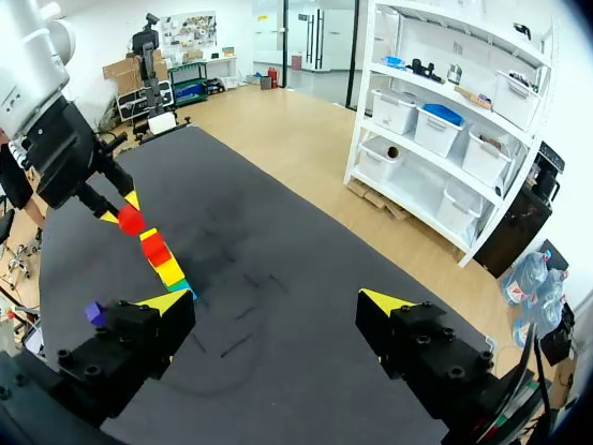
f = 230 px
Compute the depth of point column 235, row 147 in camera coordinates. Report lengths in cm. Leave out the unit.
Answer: 205.6
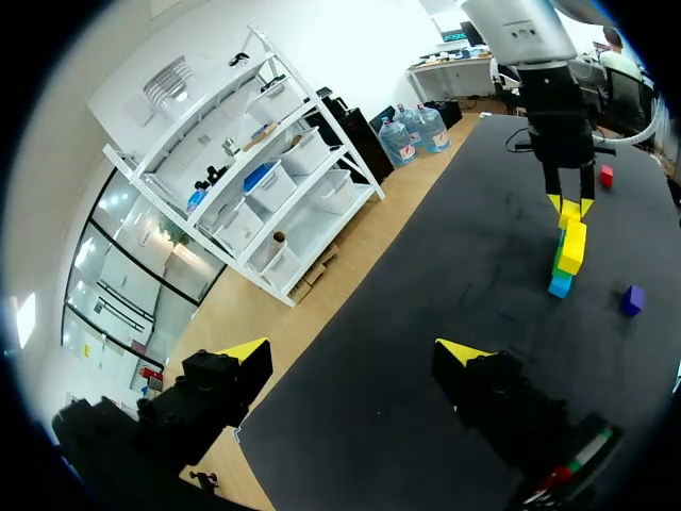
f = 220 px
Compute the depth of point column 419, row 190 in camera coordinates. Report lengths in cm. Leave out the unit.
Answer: 158.7
